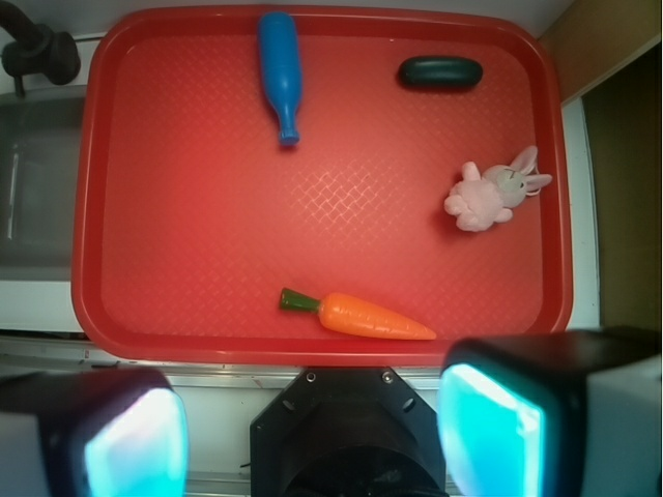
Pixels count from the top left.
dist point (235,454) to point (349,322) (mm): 146
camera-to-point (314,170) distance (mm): 292
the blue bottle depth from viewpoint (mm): 273
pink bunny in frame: True
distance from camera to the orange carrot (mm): 265
